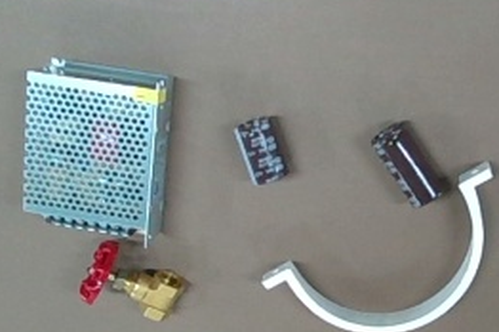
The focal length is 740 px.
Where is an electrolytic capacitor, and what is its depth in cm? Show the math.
Pixel: (408, 165)
Edge pixels: (384, 126), (434, 199)
Span in pixels = sqrt((434 - 384)^2 + (199 - 126)^2) = 88 px
Actual span: about 6.6 cm
Depth = focal length * actual span / span in pixels = 740 * 6.6 / 88 = 55.5 cm
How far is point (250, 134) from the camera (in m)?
0.563
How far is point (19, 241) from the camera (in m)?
0.611
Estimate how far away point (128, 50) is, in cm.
56.9
